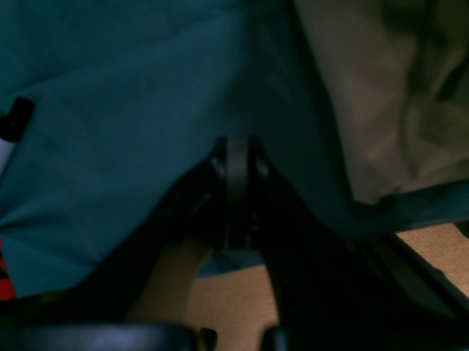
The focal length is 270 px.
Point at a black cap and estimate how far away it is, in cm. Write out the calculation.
Location: (14, 125)
Endpoints: (6, 140), (27, 99)
Apparent size = √((27 − 6)² + (140 − 99)²) = 46 px
Physical size ≈ 4.3 cm
Depth = focal length × physical size ÷ apparent size = 270 × 4.3 ÷ 46 = 25.2 cm
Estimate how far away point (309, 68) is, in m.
0.17
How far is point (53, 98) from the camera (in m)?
0.23
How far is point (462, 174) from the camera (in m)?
0.15
